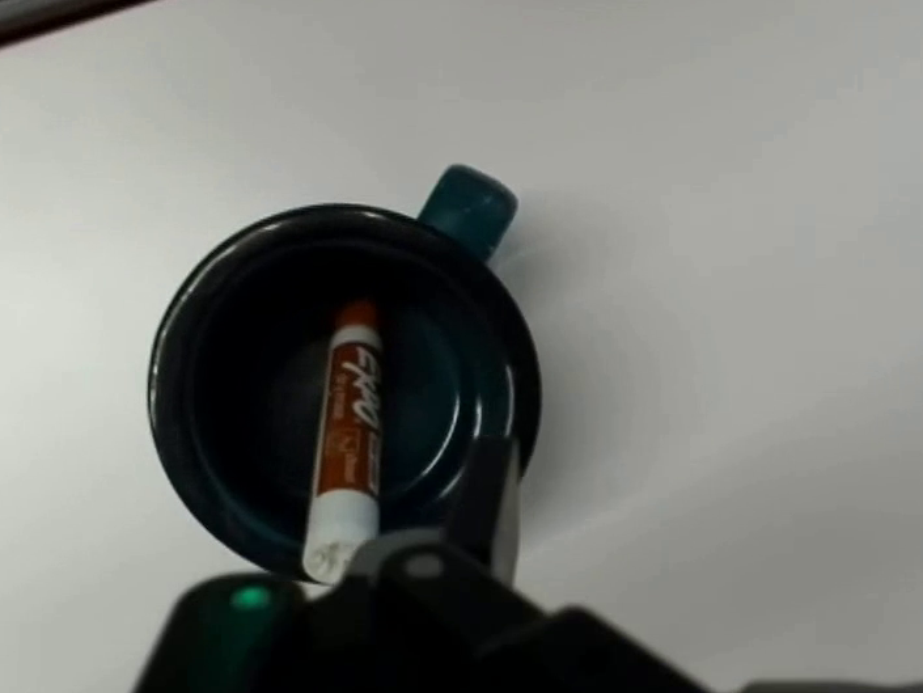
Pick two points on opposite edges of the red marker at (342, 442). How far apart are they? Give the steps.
Actual size ~ 1.6 cm
Edges: (317, 439), (381, 447)
Size in pixels = sqrt((381 - 317)**2 + (447 - 439)**2) = 64 px
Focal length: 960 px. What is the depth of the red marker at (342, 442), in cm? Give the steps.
Depth = focal length * actual size / size in pixels = 960 * 1.6 / 64 = 24.0 cm
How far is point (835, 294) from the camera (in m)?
0.401
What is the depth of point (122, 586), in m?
0.325
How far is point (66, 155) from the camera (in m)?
0.327
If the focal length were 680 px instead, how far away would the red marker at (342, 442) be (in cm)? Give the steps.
Depth = focal length * actual size / size in pixels = 680 * 1.6 / 64 = 17.0 cm
